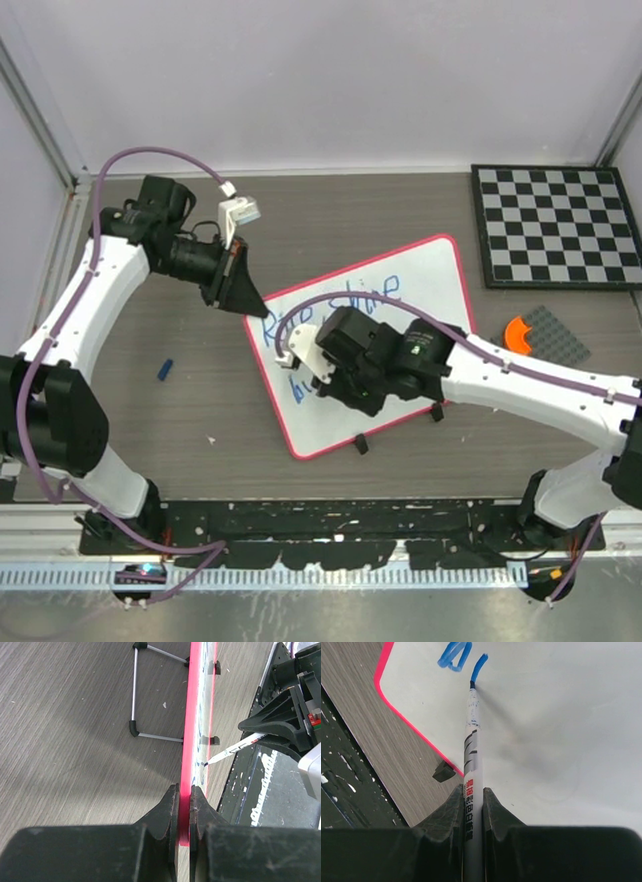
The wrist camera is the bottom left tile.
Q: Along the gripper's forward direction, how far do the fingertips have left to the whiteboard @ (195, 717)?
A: Counting only the direction the gripper points, the whiteboard @ (195, 717) is ahead of the jaw tips by 0.019 meters.
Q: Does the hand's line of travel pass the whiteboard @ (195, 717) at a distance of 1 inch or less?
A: Nope
